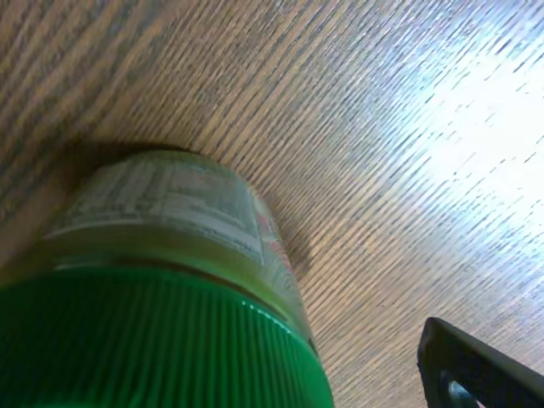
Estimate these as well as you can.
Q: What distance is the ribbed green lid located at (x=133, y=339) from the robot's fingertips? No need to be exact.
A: 5 cm
